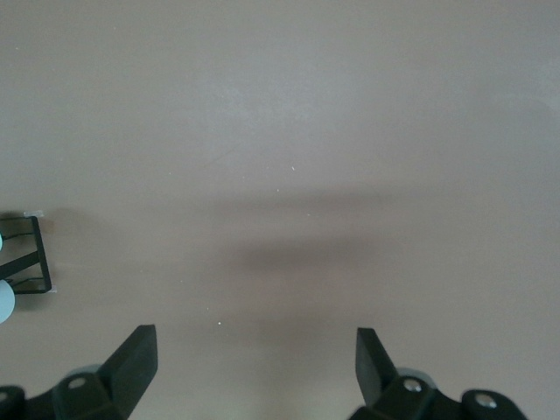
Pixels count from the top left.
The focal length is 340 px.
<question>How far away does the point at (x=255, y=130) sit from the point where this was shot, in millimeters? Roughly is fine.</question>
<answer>531</answer>
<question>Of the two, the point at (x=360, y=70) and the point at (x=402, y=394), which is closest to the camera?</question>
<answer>point at (x=402, y=394)</answer>
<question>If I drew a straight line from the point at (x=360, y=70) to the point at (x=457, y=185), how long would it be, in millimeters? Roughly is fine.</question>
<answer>242</answer>
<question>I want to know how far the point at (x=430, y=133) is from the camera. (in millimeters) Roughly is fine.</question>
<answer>534</answer>
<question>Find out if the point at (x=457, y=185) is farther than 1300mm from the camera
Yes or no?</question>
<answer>No.</answer>
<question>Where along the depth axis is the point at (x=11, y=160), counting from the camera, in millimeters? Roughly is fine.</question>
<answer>536</answer>
